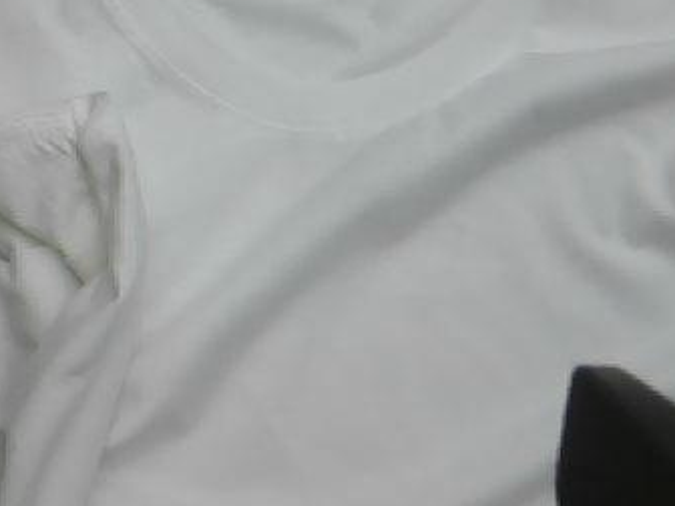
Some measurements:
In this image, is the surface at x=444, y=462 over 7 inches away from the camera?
Yes
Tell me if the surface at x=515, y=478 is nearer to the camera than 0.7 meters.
Yes
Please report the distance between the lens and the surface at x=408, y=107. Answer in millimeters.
Approx. 383 millimeters
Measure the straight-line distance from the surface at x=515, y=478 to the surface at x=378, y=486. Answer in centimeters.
Approx. 5.0 centimeters
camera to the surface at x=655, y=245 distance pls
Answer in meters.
Approx. 0.397 meters
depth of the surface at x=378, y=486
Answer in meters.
Approx. 0.363 meters
